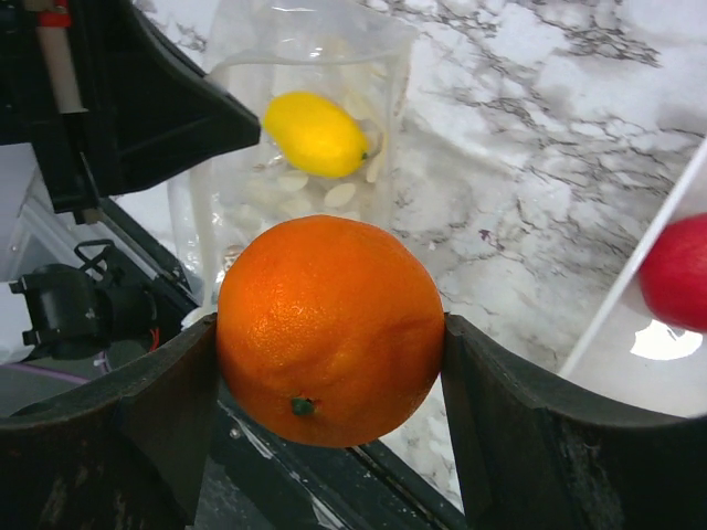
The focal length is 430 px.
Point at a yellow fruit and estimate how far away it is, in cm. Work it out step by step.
Pixel: (320, 138)
Edge pixels: (289, 162), (340, 107)
Size in pixels = √((340 - 289)² + (162 - 107)²) = 75 px
True size ≈ 6.4 cm
Distance = focal length × true size / size in pixels = 430 × 6.4 / 75 = 36.7 cm
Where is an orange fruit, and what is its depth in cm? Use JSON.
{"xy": [329, 325], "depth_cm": 11.3}
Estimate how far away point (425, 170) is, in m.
0.382
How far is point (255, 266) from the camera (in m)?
0.122
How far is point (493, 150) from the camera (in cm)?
35.8
